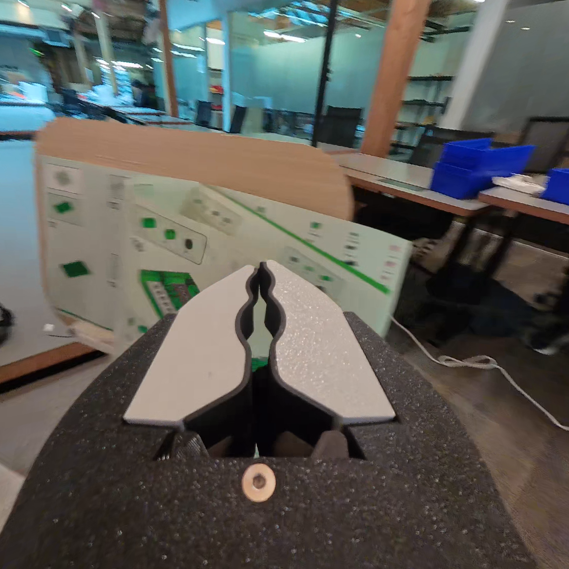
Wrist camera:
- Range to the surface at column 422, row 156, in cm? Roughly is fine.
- It's about 212 cm away.
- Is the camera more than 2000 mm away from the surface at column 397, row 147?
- Yes
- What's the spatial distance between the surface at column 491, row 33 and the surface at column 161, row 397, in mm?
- roughly 3967 mm
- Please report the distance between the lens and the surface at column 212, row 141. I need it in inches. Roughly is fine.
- Maybe 9 in.
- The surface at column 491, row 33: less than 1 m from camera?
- No
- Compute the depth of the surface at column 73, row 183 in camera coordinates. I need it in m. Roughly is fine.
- That's 0.27 m.
